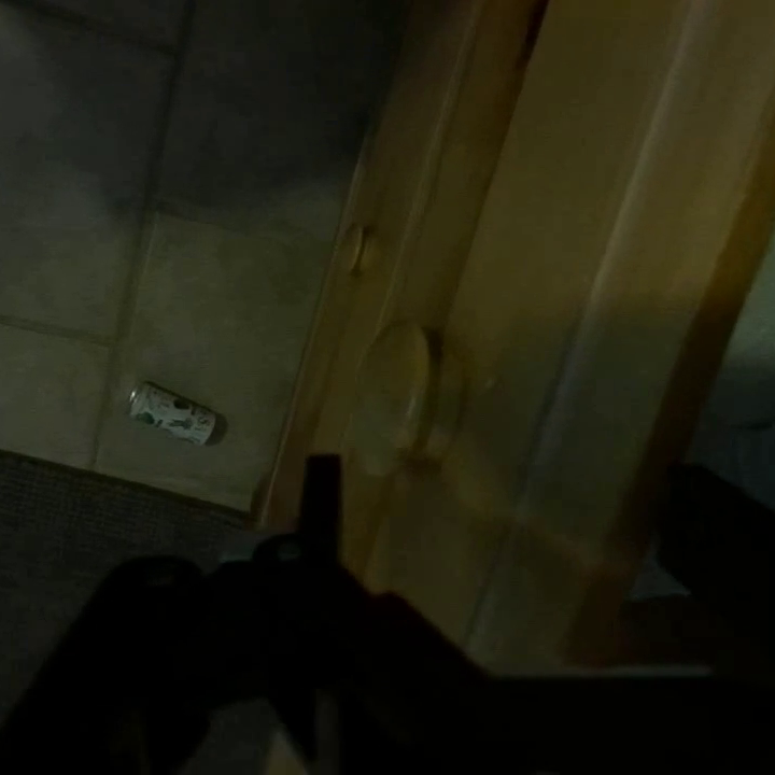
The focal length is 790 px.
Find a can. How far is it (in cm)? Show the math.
Position in the image: (172, 414)
Edge pixels: (129, 394), (223, 436)
Apparent size = √((223 - 129)² + (436 - 394)²) = 103 px
Physical size ≈ 12.3 cm
Distance from the camera = focal length · physical size / apparent size = 790 · 12.3 / 103 = 94.3 cm
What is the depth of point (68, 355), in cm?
87.9
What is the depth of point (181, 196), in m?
0.856
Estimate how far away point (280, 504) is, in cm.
88.1
